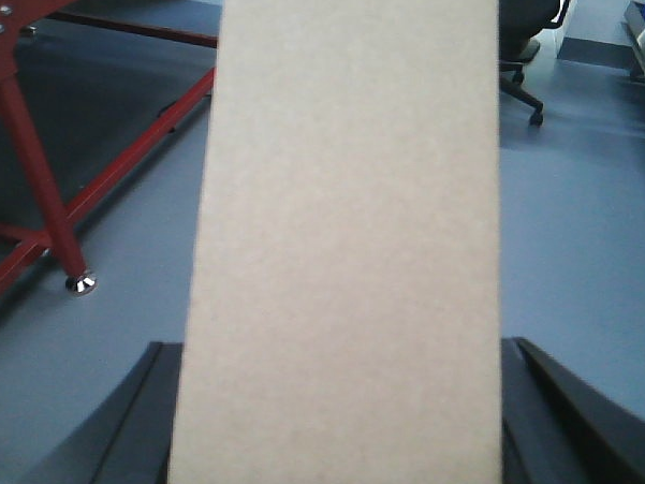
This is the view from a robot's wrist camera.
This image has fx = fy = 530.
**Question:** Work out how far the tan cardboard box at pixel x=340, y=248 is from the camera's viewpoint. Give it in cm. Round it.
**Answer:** 8 cm

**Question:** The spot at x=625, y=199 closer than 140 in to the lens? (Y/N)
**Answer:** Y

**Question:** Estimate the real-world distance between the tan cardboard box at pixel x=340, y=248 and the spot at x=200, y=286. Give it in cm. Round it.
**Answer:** 2 cm

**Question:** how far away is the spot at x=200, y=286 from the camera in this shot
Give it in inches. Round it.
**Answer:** 3 in

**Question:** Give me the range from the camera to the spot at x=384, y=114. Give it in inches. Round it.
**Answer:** 3 in

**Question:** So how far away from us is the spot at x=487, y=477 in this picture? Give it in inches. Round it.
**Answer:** 3 in

